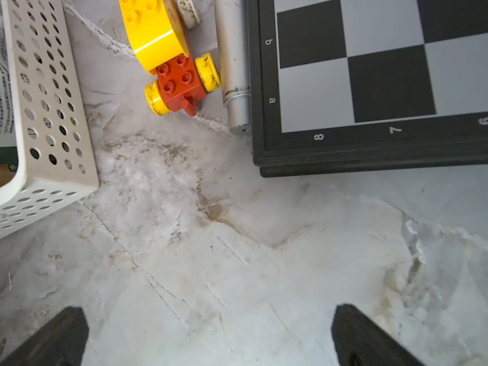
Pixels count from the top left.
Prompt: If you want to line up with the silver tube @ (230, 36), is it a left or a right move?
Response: Right

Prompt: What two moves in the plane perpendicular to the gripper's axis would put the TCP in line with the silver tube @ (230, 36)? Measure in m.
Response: 0.013 m right, then 0.083 m up

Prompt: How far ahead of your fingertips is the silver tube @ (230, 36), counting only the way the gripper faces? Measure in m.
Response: Around 0.156 m

